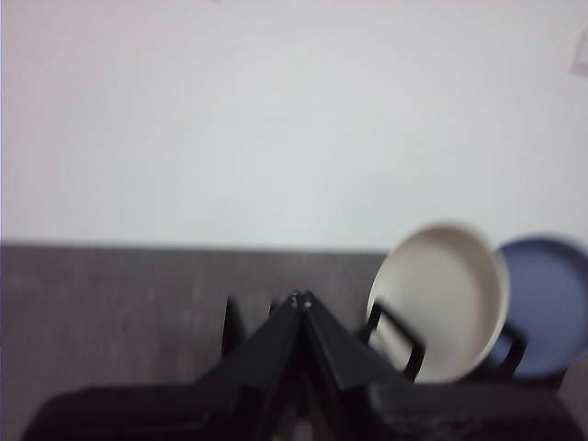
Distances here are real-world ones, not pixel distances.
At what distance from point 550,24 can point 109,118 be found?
841mm

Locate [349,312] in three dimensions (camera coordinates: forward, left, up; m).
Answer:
(0.658, -0.077, -0.145)

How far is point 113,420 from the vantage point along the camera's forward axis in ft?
0.172

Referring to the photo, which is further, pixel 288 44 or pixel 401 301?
pixel 288 44

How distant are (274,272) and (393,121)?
37.5 centimetres

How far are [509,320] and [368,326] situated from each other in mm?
183

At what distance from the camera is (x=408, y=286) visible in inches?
21.24

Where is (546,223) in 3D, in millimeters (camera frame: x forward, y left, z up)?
(1023, -598, -7)

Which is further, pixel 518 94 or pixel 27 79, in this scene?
pixel 518 94

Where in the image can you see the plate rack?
(405, 344)

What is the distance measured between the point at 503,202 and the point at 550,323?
520 mm

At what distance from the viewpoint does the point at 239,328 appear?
440 millimetres

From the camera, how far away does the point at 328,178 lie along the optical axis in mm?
830

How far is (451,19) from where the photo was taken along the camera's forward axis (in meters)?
0.771

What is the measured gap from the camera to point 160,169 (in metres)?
0.745

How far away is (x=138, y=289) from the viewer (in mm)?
630

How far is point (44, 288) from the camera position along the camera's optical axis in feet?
1.952

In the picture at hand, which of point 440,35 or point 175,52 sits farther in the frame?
point 440,35
